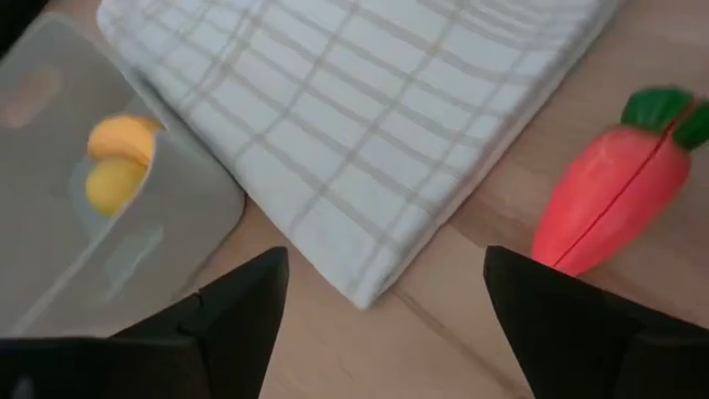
Looking down from my wrist, is the yellow lemon at x=114, y=178 off to my left? Yes or no?
yes

right of the claw: the carrot at x=624, y=178? Yes or no?
yes

Quick check: fingertips to the yellow lemon at x=114, y=178, along the approach axis, how far? Report lengths in cm. Just the number.
13.3

Find how much the carrot at x=624, y=178 is above or below the end effector axis, per the wrist camera. Report lengths in cm. Just the number. Count up as positive.
+1.8

